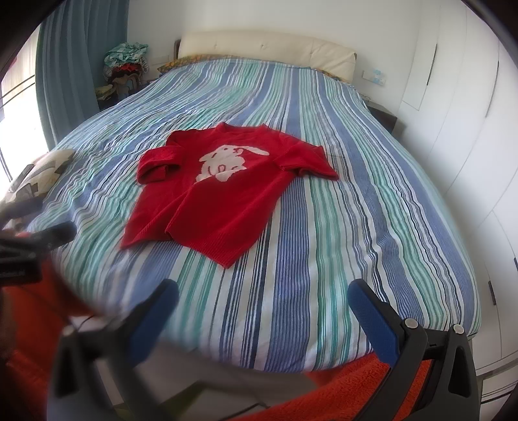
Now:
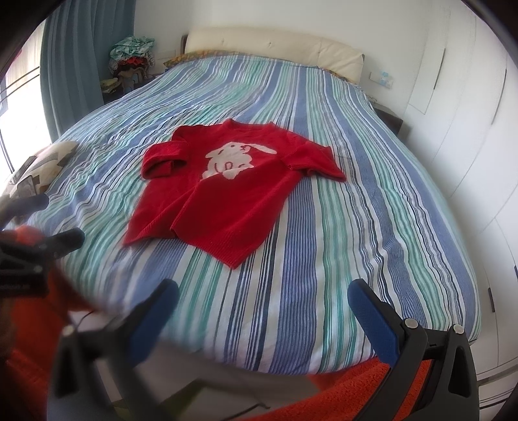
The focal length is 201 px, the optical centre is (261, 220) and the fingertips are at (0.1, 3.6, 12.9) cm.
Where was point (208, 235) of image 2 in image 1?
[202, 236]
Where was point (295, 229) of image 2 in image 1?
[287, 228]
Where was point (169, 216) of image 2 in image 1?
[164, 219]
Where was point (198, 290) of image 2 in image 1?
[193, 290]
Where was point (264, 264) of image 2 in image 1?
[257, 263]
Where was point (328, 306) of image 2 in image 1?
[321, 303]
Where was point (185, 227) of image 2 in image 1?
[179, 229]
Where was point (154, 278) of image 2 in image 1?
[151, 279]
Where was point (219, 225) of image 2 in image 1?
[212, 226]
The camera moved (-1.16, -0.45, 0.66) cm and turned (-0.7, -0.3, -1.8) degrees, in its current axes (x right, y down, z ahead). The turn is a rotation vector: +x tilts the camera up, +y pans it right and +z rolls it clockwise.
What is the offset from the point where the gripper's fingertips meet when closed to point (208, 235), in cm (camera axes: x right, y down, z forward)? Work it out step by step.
In image 1: (202, 236)
Lens distortion: small
With the camera's turn undone = (202, 236) rotated by (0.7, 0.3, 1.8) degrees = (203, 232)
Shift in x = 203 - 208 = -5 px, too small to triangulate
Depth ≈ 32.3 cm
Right of the camera ≈ -8.7 cm
Down from the camera ≈ 2.4 cm
Offset = (right, down, depth) - fingertips = (-8.7, 2.4, 32.3) - (0.1, 3.6, 12.9) = (-8.8, -1.2, 19.4) cm
Would closing now pinch that exact spot? no
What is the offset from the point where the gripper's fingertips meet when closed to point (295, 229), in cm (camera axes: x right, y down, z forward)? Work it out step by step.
In image 1: (287, 228)
Lens distortion: small
With the camera's turn undone = (287, 228) rotated by (0.7, 0.3, 1.8) degrees = (288, 226)
Shift in x = 288 - 295 = -7 px, too small to triangulate
Depth ≈ 36.1 cm
Right of the camera = (x - centre x) * depth / focal length = (295 - 261) * 36.1 / 201 = 6.1 cm
Down from the camera = (y - centre y) * depth / focal length = (229 - 220) * 36.1 / 201 = 1.6 cm
Offset = (right, down, depth) - fingertips = (6.1, 1.6, 36.1) - (0.1, 3.6, 12.9) = (6.0, -2.0, 23.2) cm
Would closing now pinch that exact spot? no
